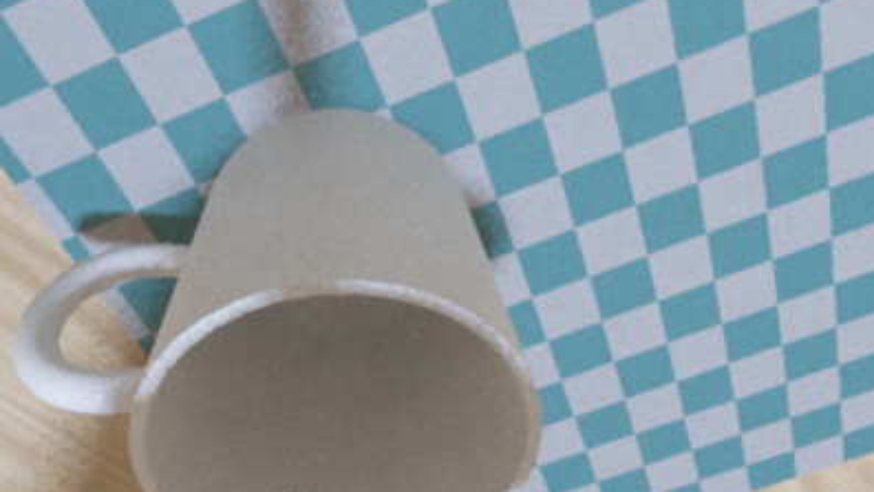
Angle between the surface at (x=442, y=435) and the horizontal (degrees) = 90
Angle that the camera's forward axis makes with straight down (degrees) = 30
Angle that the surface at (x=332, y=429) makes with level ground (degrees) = 90
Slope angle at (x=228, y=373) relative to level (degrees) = 90
